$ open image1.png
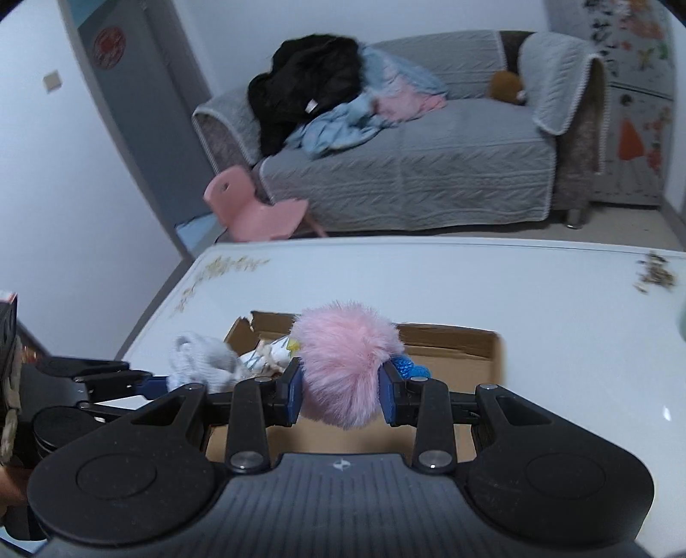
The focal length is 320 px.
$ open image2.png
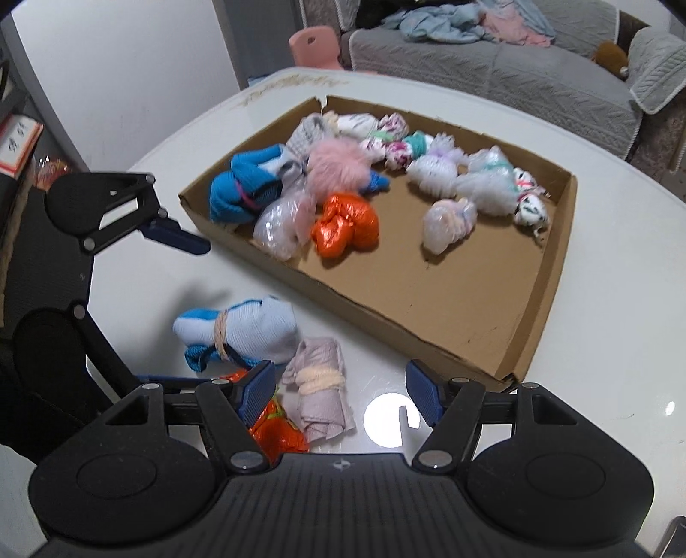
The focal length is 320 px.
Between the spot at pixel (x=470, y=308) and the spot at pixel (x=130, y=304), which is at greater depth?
the spot at pixel (x=130, y=304)

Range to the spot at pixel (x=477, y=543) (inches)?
1.3 inches

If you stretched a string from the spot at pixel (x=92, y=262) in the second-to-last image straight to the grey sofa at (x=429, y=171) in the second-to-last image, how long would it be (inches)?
52.1 inches

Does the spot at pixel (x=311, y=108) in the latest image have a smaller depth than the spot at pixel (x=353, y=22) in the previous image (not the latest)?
yes

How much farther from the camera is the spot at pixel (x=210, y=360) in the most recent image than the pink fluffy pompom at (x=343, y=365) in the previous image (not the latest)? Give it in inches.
3.1 inches

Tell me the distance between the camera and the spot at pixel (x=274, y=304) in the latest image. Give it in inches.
8.0 inches

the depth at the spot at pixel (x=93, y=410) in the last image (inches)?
4.4 inches

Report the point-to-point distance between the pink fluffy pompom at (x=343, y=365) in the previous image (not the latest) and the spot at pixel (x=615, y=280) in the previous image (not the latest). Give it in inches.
15.2 inches

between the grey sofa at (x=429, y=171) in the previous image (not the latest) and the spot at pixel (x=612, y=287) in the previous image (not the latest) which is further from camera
the grey sofa at (x=429, y=171) in the previous image (not the latest)

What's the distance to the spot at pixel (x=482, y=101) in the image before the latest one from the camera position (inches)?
41.6 inches

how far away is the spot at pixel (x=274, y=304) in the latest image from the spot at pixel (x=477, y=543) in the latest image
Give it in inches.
7.3 inches

